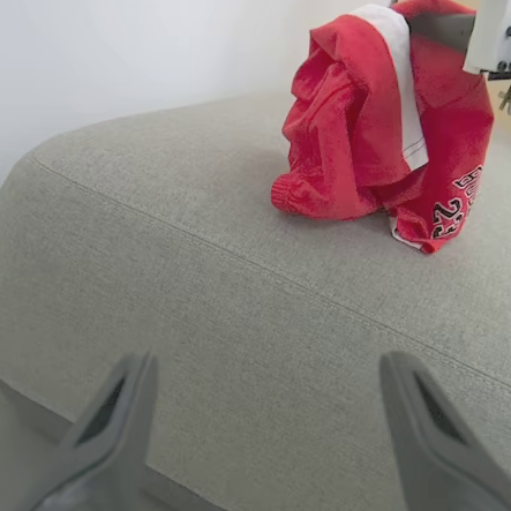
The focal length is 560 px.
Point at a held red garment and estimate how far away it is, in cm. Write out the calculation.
Location: (367, 138)
Edges: (290, 92), (491, 137)
Size in pixels = sqrt((491 - 290)^2 + (137 - 92)^2) = 206 px
Actual size: about 15.4 cm
Depth = focal length * actual size / size in pixels = 560 * 15.4 / 206 = 41.9 cm
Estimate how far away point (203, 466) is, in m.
0.492
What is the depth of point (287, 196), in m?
0.429
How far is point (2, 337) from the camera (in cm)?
53.3
